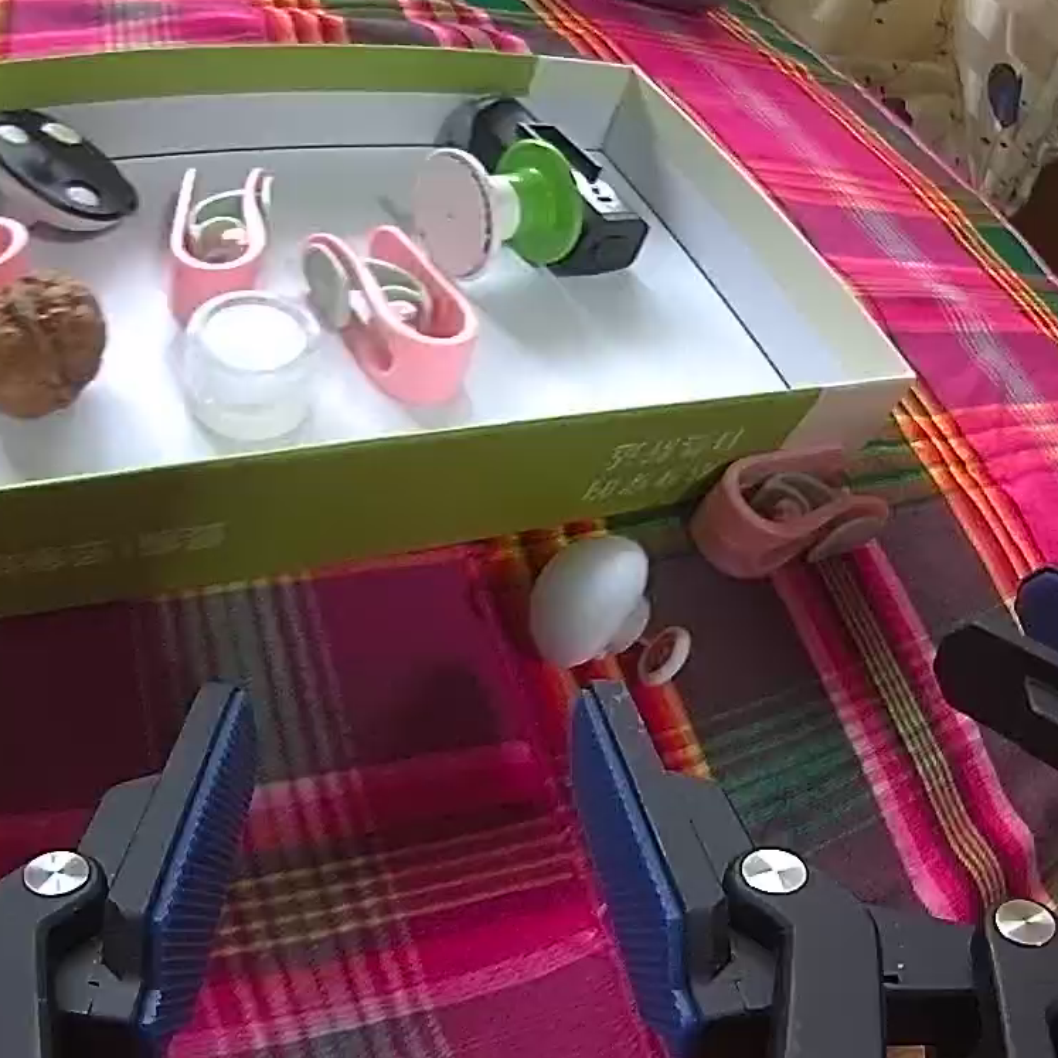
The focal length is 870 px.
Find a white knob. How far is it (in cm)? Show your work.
Position in the image: (587, 599)
Opposite edges: (529, 622), (647, 578)
Apparent span = √((647 − 529)² + (622 − 578)²) = 126 px
Real span ≈ 2.2 cm
Depth = focal length × real span / apparent span = 870 × 2.2 / 126 = 15.2 cm
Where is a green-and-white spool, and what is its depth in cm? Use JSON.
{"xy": [495, 208], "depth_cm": 19.8}
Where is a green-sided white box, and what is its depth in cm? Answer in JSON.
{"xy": [268, 512], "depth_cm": 13.9}
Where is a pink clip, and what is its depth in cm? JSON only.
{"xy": [778, 503], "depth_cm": 17.6}
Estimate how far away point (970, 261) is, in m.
0.318
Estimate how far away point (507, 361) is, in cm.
20.6
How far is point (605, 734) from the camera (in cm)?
10.5
